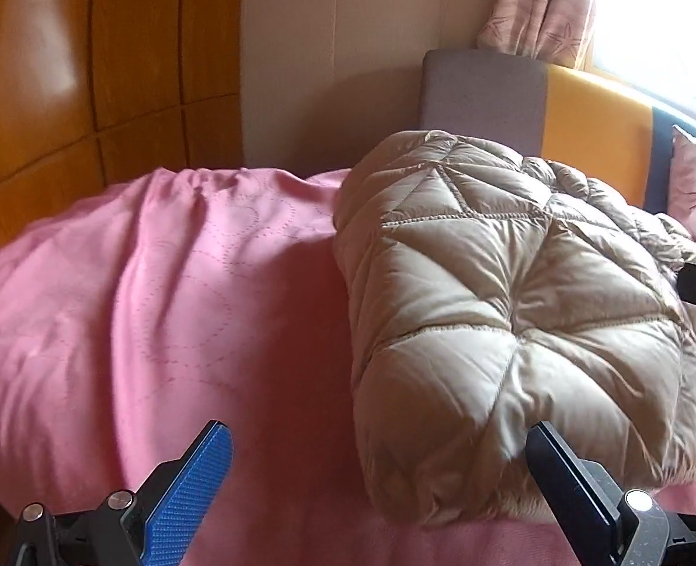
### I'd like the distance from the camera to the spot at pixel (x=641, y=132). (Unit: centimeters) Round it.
80 cm.

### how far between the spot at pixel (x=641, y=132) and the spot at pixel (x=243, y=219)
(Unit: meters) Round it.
1.18 m.

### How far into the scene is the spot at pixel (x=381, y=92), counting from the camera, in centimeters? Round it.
128 cm.

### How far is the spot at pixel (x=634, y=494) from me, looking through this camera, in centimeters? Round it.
5 cm.

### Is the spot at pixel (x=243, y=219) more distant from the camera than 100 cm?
No.

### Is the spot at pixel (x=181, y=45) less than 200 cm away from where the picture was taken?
Yes.

